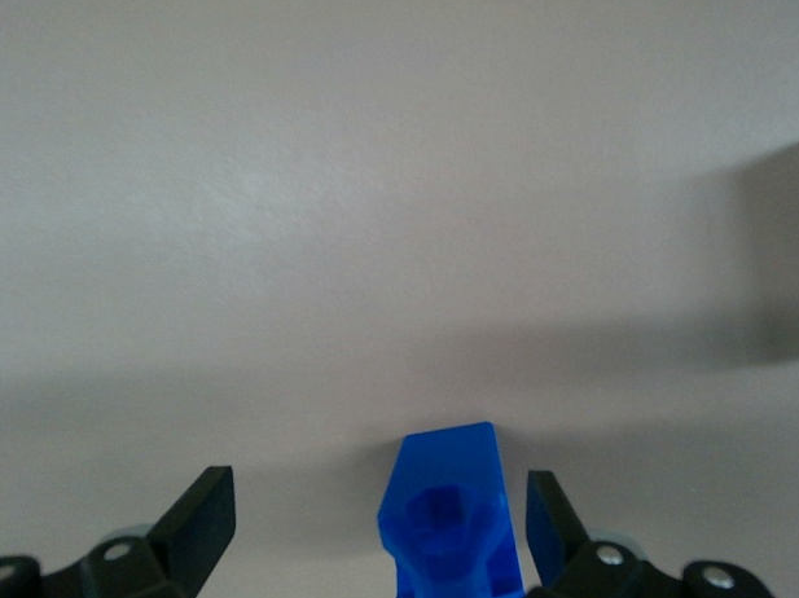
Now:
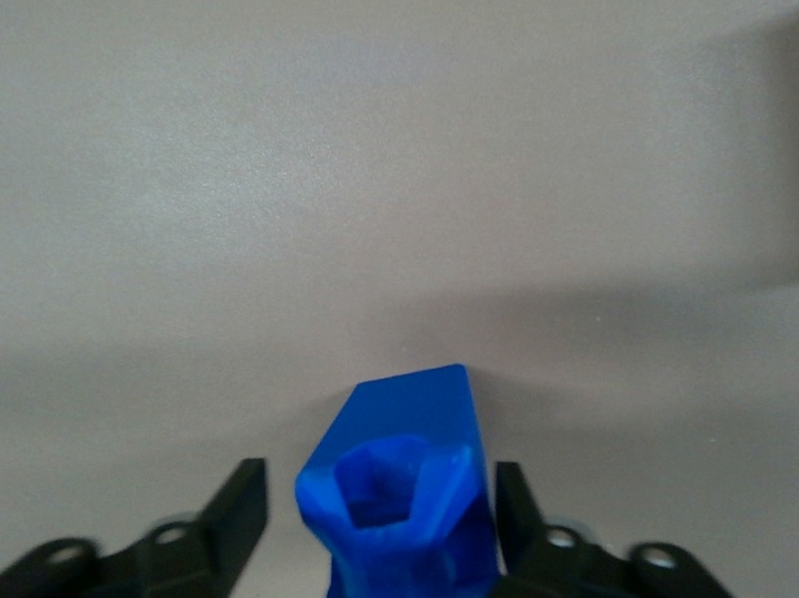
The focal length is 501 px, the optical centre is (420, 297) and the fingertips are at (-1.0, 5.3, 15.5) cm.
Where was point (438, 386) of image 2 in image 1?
[473, 440]
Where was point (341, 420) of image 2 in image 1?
[400, 465]
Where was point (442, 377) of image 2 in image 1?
[475, 432]
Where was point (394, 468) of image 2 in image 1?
[447, 508]
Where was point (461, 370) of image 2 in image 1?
[490, 427]
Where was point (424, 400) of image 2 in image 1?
[464, 453]
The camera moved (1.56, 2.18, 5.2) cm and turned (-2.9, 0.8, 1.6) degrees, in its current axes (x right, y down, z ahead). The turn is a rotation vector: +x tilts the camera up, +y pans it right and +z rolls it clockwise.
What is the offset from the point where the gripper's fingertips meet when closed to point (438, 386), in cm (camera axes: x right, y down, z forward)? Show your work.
Same point in image 1: (473, 440)
Lens distortion: small
Without the rotation = (473, 440) rotated by (2.9, -0.8, -1.6) degrees = (469, 411)
Shift in x = 469 − 438 = 31 px
Pixels from centre = 469 − 420 = 49 px
Depth = (focal length × move right − pixels from centre × move ahead) ÷ shift = (501 × 1.56 − 49 × 5.2) ÷ 31 = (781.56 − 254.8) ÷ 31 = 526.76 ÷ 31 = 17.0 cm
Right of the camera = (x − centre x) × depth ÷ focal length = (438 − 420) × 17.0 ÷ 501 = 0.6 cm
Down from the camera = (y − centre y) × depth ÷ focal length = (386 − 297) × 17.0 ÷ 501 = 3.0 cm
From the fingertips = (right, down, depth) − fingertips = (0.6, 3.0, 17.0) − (-1.0, 5.3, 15.5) = (1.6, -2.3, 1.5) cm
Between the fingers? no
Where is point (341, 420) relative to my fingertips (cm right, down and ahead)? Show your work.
Same point in image 1: (400, 465)
Lens distortion: small
Without the rotation = (400, 465) rotated by (2.9, -0.8, -1.6) degrees = (398, 438)
Shift in x = 398 − 341 = 57 px
Pixels from centre = 398 − 420 = -22 px
Depth = (focal length × move right − pixels from centre × move ahead) ÷ shift = (501 × 1.56 − (-22) × 5.2) ÷ 57 = (781.56 − (-114.4)) ÷ 57 = 895.96 ÷ 57 = 15.7 cm
Right of the camera = (x − centre x) × depth ÷ focal length = (341 − 420) × 15.7 ÷ 501 = -2.5 cm
Down from the camera = (y − centre y) × depth ÷ focal length = (420 − 297) × 15.7 ÷ 501 = 3.9 cm
From the fingertips = (right, down, depth) − fingertips = (-2.5, 3.9, 15.7) − (-1.0, 5.3, 15.5) = (-1.5, -1.4, 0.2) cm
Between the fingers? maybe
